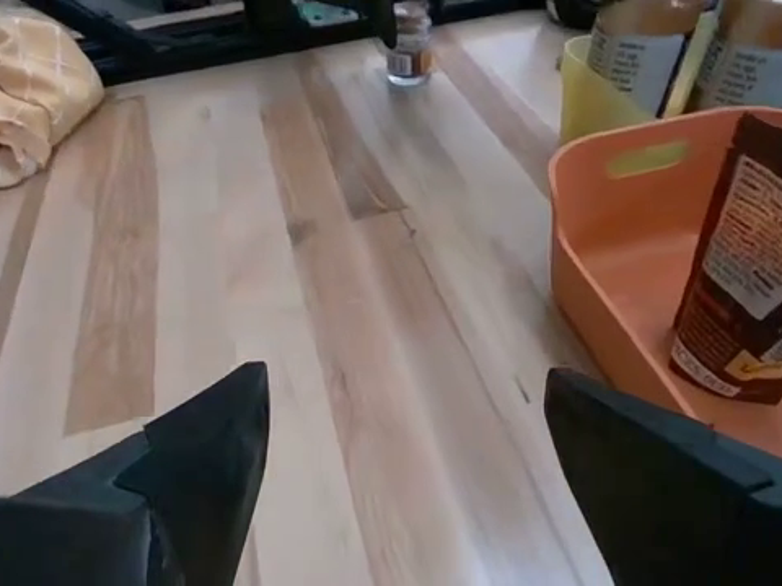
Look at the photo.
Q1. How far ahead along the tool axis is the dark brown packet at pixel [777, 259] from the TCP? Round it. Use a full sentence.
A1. The remaining forward travel before the fingers are even with the dark brown packet at pixel [777, 259] is 10 cm.

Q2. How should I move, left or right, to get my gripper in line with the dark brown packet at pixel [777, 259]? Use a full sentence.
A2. To bring the tool in line with the dark brown packet at pixel [777, 259], nudge it right.

